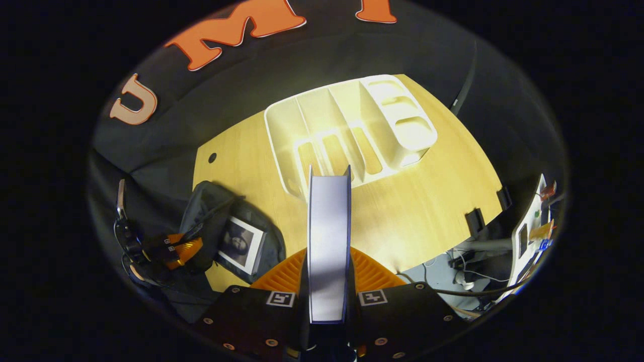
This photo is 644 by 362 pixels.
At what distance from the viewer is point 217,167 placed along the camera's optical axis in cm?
56.3

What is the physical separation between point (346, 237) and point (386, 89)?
0.372m

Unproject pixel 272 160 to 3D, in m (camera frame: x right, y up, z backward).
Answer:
(-0.160, 0.091, -0.499)

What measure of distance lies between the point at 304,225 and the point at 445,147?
481 millimetres

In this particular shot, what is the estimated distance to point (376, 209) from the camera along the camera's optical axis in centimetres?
37.1

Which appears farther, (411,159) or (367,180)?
(367,180)

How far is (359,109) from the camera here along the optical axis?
40.4 centimetres

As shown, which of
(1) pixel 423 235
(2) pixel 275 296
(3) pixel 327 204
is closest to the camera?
(2) pixel 275 296

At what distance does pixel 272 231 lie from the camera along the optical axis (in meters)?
0.402

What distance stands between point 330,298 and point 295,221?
0.323 metres

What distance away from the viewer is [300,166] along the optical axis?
1.494 feet

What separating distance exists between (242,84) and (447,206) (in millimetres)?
747

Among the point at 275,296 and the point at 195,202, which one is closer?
the point at 275,296

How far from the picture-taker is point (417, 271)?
2.589 ft

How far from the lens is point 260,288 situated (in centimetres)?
6.8

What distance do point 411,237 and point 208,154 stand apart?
86.1 cm

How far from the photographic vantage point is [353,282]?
0.083m

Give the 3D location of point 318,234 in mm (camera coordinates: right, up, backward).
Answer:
(-3, -41, -116)

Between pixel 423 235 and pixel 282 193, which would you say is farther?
pixel 282 193

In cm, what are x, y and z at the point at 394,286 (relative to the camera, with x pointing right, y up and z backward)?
(4.3, -6.8, -7.3)

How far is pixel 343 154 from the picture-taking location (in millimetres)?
437

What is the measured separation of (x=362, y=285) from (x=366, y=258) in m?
0.039

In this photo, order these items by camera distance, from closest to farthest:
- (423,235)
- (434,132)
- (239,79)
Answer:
1. (434,132)
2. (423,235)
3. (239,79)
